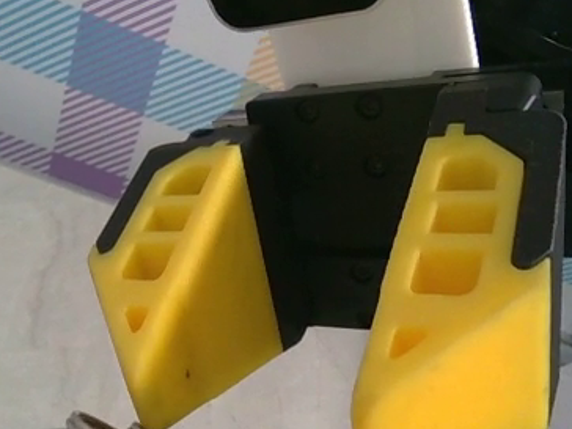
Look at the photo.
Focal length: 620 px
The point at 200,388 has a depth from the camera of 118 mm.
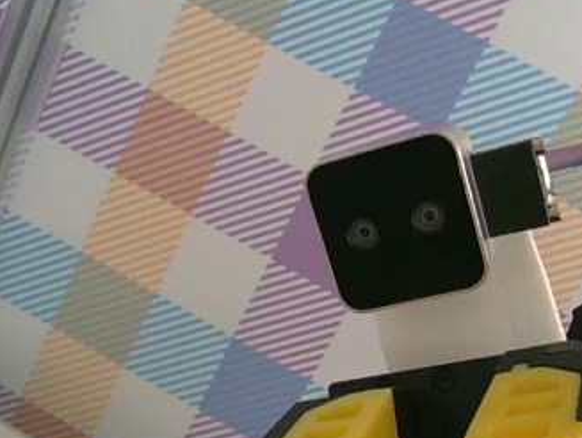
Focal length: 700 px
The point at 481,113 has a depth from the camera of 613 mm.
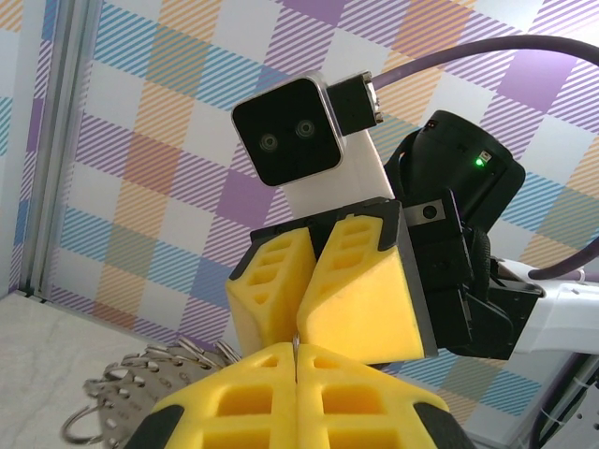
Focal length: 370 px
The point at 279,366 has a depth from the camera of 78 mm.
